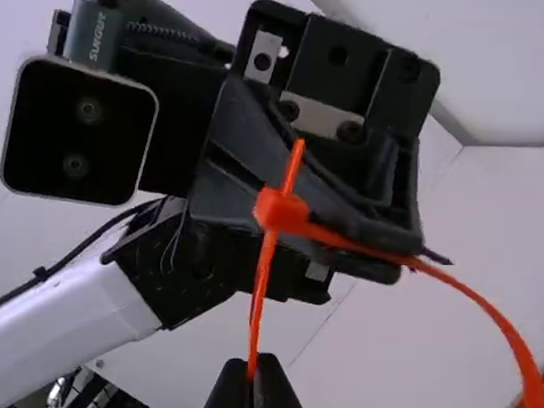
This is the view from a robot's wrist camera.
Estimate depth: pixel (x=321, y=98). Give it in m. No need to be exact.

0.15 m

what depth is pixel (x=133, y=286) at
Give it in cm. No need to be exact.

24 cm

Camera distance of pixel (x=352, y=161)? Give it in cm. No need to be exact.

14 cm

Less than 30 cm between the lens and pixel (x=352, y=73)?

yes

